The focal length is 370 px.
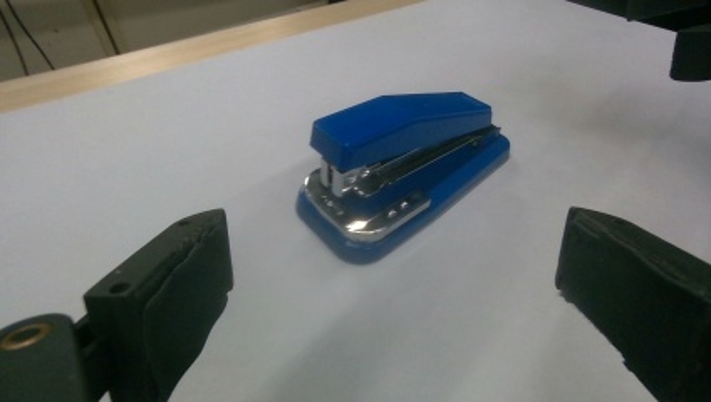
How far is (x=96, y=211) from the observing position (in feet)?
0.609

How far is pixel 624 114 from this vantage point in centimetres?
27.4

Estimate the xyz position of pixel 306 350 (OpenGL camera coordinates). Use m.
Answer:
(-0.020, -0.059, -0.142)

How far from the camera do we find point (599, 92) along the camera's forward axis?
11.63 inches

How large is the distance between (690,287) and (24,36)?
4.583 feet

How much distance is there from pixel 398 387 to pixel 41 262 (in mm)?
166

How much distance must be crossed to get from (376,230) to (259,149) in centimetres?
10.2

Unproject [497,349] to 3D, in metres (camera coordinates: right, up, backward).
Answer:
(0.057, -0.060, -0.146)

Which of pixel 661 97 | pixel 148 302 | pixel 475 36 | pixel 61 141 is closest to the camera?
pixel 148 302

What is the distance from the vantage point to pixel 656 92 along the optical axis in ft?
0.983

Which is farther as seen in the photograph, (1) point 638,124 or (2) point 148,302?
(1) point 638,124

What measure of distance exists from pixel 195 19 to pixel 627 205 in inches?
58.84

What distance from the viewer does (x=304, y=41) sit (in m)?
0.338

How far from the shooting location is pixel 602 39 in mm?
372

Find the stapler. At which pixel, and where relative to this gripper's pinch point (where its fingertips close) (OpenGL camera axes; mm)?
(403, 168), offset (14, 24, -68)

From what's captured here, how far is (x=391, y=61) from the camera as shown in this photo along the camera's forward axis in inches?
12.50

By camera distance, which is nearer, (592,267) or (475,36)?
(592,267)

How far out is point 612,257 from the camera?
0.246ft
